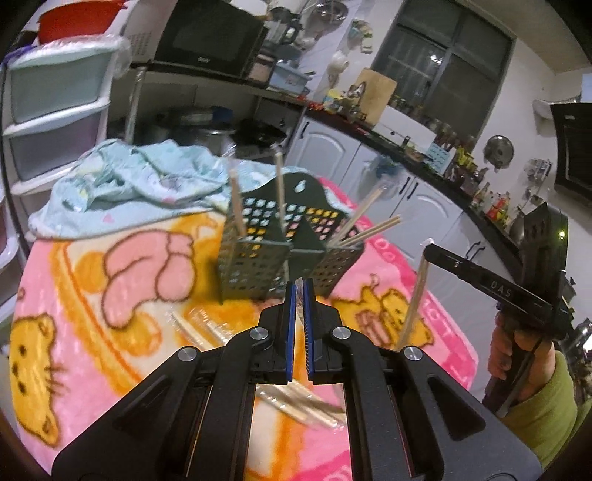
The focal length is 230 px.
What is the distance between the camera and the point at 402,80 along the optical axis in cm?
154.9

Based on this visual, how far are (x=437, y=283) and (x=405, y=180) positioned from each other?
0.67 metres

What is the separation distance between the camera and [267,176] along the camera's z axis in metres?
0.60

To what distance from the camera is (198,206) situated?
0.40 metres

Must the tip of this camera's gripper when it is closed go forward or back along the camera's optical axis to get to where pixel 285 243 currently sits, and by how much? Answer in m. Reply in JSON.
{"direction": "forward", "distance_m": 0.114}

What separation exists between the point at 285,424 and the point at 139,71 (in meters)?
0.74

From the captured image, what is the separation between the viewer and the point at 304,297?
0.349 ft

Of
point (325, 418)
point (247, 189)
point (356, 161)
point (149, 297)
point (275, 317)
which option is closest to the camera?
point (275, 317)

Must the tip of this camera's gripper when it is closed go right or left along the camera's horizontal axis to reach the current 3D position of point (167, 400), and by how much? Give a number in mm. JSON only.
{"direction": "left", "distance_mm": 35}

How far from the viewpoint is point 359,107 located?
1572 mm

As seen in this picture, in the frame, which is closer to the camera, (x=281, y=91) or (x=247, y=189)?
(x=247, y=189)

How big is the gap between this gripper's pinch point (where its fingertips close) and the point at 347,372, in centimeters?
7.1

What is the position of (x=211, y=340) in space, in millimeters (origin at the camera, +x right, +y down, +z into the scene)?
(-95, 117, 226)

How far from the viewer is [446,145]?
59.33 inches

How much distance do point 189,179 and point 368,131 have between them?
1.68 m

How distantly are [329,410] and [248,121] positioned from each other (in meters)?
1.50

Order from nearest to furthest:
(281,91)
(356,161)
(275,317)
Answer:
1. (275,317)
2. (281,91)
3. (356,161)

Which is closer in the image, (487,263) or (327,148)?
(487,263)

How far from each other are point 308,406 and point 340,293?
0.20 metres

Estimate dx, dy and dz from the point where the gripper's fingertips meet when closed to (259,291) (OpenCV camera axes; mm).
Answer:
(-47, 37, 161)

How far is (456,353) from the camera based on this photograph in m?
0.35

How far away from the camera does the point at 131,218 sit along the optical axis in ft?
0.98

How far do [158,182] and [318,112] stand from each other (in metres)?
1.27

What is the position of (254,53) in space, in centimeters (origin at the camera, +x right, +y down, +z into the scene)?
(-16.3, -72.0, 67.5)

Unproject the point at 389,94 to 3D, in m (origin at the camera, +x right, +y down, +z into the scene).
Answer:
(0.775, -1.177, 1.522)

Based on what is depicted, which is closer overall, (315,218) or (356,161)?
(315,218)

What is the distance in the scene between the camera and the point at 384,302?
0.40 m
